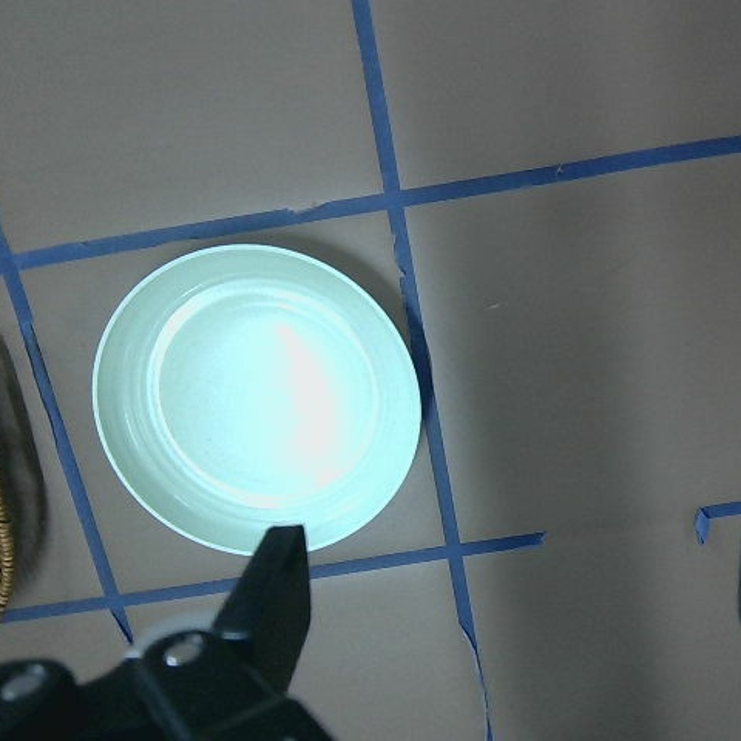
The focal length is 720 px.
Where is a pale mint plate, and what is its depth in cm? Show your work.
Pixel: (260, 399)
Edge pixels: (91, 399), (420, 399)
Size in the image = 420 - 91 = 329 px
Real size ≈ 19.8 cm
Distance from the camera = focal length × real size / size in the image = 720 × 19.8 / 329 = 43.3 cm
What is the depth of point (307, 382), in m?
0.453
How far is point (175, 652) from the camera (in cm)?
9.8
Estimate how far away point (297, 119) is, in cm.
41.6
